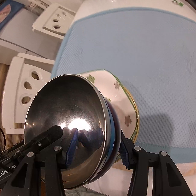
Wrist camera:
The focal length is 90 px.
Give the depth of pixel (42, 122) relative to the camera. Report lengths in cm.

~13.2 centimeters

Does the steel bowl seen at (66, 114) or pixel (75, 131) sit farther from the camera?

the steel bowl seen at (66, 114)

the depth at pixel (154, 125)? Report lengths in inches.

~6.0 inches

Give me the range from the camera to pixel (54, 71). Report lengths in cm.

~30.4 centimeters

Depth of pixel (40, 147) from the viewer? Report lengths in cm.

~8.4 centimeters

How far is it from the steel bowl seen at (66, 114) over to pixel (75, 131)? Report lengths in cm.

~3.9 centimeters

